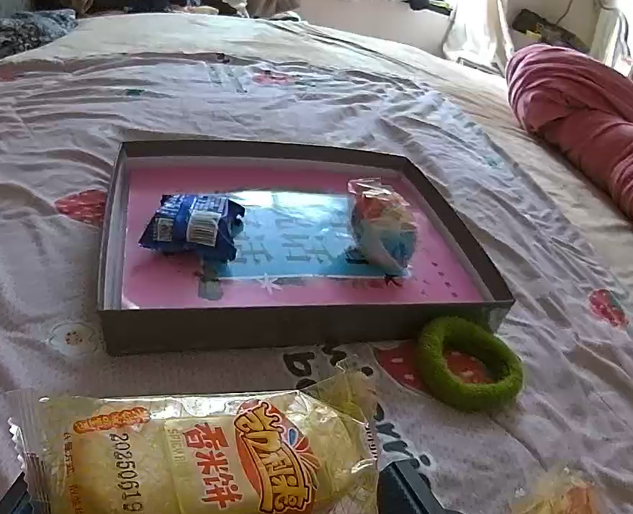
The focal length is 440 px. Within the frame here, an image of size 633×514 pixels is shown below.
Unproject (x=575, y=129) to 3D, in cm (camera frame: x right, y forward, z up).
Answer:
(56.6, 82.0, 29.7)

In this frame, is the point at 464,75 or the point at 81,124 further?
the point at 464,75

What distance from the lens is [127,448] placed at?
0.282ft

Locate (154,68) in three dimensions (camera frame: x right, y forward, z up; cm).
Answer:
(-25.2, 67.2, 33.0)

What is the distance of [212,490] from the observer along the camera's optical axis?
0.286ft

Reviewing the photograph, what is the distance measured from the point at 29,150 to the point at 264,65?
0.50m

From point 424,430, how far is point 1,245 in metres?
0.34

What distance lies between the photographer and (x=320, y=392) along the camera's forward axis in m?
0.13

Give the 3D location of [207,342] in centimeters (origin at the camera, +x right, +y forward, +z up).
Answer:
(-6.6, 26.1, -5.1)

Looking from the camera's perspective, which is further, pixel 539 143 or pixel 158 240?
pixel 539 143

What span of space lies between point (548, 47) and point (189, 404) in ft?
3.58

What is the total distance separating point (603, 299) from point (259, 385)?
1.371 ft

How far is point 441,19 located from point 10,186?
10.147ft

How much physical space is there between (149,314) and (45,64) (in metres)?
0.68

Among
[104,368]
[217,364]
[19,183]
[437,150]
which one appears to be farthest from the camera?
[437,150]

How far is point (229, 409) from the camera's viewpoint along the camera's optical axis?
109mm

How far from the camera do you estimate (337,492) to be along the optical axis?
103 millimetres

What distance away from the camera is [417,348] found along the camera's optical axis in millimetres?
290

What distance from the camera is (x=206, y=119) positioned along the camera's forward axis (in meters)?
0.52

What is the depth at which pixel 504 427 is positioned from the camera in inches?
10.27

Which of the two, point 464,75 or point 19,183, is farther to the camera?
point 464,75

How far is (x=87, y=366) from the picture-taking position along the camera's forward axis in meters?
0.23

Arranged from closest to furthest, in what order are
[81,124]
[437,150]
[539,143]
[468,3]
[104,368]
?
[104,368] < [81,124] < [437,150] < [539,143] < [468,3]
